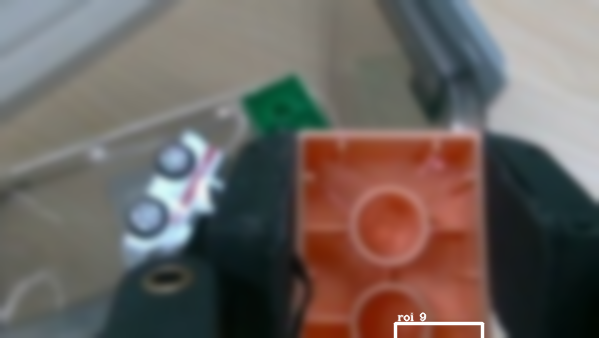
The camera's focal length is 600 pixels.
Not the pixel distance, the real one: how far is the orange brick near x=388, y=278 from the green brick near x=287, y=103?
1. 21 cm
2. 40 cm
1
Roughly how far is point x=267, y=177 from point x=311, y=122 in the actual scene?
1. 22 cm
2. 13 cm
1
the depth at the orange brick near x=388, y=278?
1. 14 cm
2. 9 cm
2
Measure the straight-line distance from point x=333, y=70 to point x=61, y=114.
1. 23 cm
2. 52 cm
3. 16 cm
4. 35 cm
3
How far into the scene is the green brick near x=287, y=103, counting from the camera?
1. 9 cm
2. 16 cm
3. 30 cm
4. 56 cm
3
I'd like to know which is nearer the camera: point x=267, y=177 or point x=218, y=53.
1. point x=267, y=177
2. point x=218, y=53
1
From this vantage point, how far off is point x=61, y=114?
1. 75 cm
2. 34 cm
2
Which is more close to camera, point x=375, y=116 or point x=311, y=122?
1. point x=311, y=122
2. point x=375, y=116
2
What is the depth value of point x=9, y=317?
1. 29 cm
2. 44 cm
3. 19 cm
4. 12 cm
1
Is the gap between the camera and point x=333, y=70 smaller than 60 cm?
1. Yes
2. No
1
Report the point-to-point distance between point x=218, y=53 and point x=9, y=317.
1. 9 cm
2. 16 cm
2
